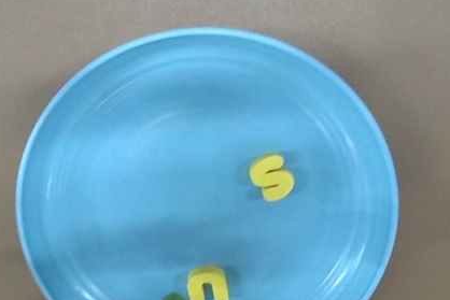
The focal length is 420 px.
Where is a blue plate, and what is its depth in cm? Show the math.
Pixel: (138, 195)
Opposite edges: (20, 168), (396, 212)
Apparent span = sqrt((396 - 20)^2 + (212 - 168)^2) = 379 px
Actual span ≈ 19.3 cm
Distance = focal length * actual span / apparent span = 420 * 19.3 / 379 = 21.4 cm
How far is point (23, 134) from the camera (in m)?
0.233
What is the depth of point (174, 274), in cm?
24.9
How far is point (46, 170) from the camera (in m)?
0.221
